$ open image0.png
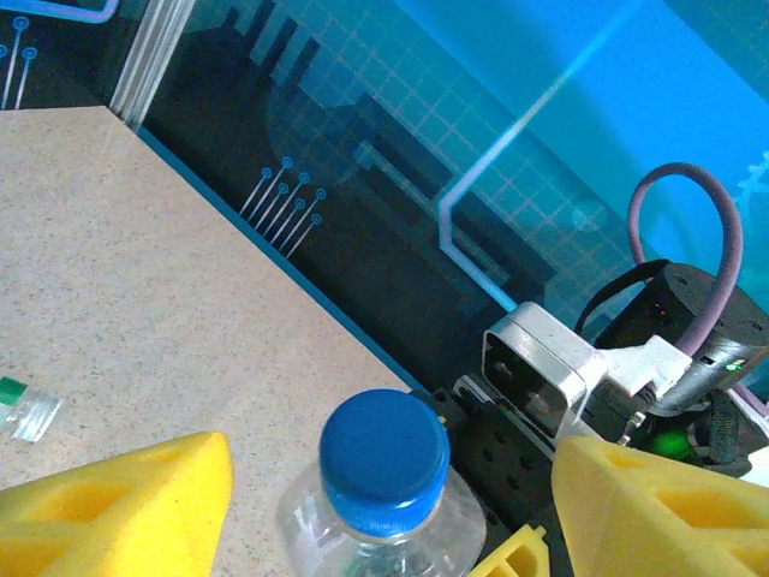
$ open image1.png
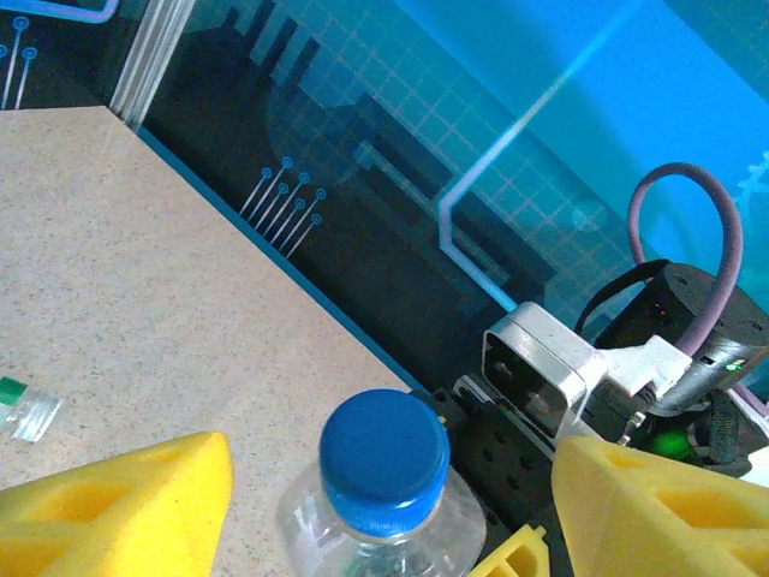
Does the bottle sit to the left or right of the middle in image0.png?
left
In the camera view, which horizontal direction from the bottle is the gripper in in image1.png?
right
